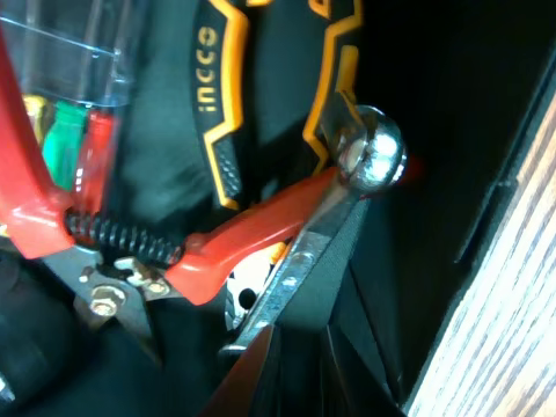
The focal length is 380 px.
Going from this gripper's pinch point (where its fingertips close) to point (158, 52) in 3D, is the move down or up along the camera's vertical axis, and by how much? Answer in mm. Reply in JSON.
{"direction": "up", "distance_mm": 87}

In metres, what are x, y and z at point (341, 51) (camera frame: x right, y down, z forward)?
(0.018, -0.045, 0.106)

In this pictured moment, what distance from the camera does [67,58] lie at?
0.411ft

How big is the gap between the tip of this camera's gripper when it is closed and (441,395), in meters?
0.141

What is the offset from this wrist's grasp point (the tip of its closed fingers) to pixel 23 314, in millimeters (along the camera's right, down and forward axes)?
(-95, 4, 43)

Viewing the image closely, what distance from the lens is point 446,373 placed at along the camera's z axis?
0.606 ft

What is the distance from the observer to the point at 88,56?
0.126 meters

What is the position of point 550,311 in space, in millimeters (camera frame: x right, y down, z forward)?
(131, 49, 170)

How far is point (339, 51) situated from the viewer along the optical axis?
0.106 metres

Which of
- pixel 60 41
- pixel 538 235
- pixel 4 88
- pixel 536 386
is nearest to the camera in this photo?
pixel 4 88

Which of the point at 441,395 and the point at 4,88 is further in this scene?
the point at 441,395

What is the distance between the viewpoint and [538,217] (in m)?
0.153

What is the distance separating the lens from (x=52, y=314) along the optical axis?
5.72 inches

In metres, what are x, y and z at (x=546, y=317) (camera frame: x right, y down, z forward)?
(0.130, 0.053, 0.171)

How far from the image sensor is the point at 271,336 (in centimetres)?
8.4

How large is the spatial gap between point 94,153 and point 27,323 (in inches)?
2.55

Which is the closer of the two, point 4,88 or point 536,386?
point 4,88

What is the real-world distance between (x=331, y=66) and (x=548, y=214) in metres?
0.118

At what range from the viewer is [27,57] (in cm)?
12.3

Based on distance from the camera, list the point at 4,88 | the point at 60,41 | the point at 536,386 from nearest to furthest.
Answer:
the point at 4,88 → the point at 60,41 → the point at 536,386

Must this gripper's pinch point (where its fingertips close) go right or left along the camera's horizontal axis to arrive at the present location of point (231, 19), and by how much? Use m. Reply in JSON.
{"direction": "left", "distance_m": 0.020}

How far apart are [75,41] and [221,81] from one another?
1.93 inches

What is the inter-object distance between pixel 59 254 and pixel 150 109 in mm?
57

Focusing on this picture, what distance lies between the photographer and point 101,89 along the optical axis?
0.130 meters

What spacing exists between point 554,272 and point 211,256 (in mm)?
154
